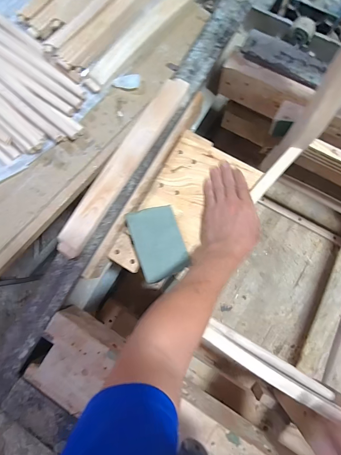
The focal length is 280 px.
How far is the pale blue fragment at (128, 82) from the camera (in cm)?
62.9
